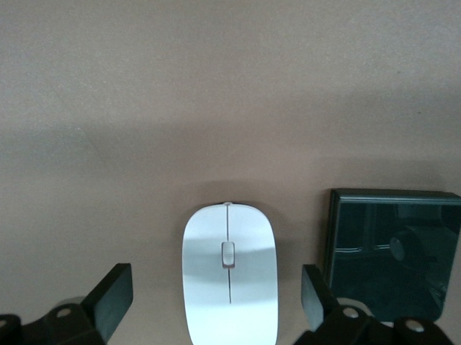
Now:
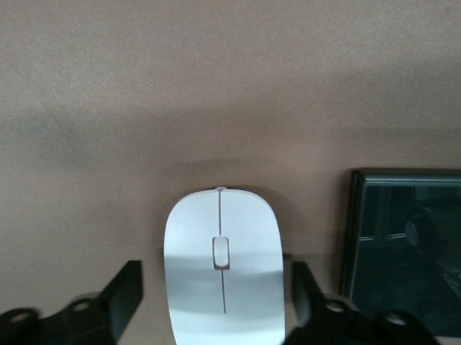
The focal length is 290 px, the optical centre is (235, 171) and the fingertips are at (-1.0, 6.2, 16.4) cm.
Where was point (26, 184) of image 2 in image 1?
[57, 190]
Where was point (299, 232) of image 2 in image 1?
[289, 239]
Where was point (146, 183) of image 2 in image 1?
[166, 198]
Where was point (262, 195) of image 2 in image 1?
[261, 209]
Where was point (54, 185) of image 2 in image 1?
[81, 193]
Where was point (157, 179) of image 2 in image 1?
[175, 195]
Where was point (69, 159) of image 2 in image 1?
[96, 171]
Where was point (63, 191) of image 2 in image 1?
[92, 199]
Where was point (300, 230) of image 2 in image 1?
[290, 238]
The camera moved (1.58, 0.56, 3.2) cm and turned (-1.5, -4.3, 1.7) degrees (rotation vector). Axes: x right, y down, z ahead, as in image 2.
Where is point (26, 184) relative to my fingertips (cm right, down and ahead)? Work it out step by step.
Match in image 1: (57, 190)
Lens distortion: small
Corrected for the turn = (57, 190) rotated by (1.5, 4.3, -1.7) degrees = (86, 186)
Disparity in x = 86 - 26 = 60 px
Pixels from centre = 86 - 235 = -149 px
Depth = (focal length · move right - pixels from centre · move ahead) / disparity = (290 · 1.58 - (-149) · 3.2) / 60 = (458.2 - (-476.8)) / 60 = 935 / 60 = 15.6 cm
Right of the camera ≈ -11.4 cm
Down from the camera ≈ 0.7 cm
Offset = (right, down, depth) - fingertips = (-11.4, 0.7, 15.6) - (-1.0, 6.2, 16.4) = (-10.4, -5.5, -0.8) cm
Is that point where the fingertips would close? no
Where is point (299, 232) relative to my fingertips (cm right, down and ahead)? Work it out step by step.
Match in image 1: (289, 239)
Lens distortion: small
Corrected for the turn = (289, 239) rotated by (1.5, 4.3, -1.7) degrees = (313, 230)
Disparity in x = 313 - 299 = 14 px
Pixels from centre = 313 - 235 = 78 px
Depth = (focal length · move right - pixels from centre · move ahead) / disparity = (290 · 1.58 - 78 · 3.2) / 14 = (458.2 - 249.6) / 14 = 208.6 / 14 = 14.9 cm
Right of the camera = (x - centre x) · depth / focal length = (299 - 235) · 14.9 / 290 = 3.3 cm
Down from the camera = (y - centre y) · depth / focal length = (232 - 171) · 14.9 / 290 = 3.1 cm
Offset = (right, down, depth) - fingertips = (3.3, 3.1, 14.9) - (-1.0, 6.2, 16.4) = (4.3, -3.1, -1.5) cm
Is that point where the fingertips would close? no
